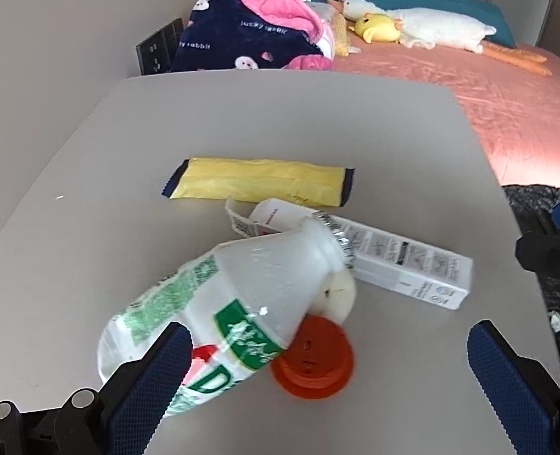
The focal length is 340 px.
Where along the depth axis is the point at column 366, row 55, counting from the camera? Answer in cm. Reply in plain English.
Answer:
I'd say 116.7 cm.
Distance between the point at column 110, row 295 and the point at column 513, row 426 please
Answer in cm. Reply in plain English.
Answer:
Looks like 23.8 cm.
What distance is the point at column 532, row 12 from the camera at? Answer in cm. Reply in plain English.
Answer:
260.7 cm from the camera.
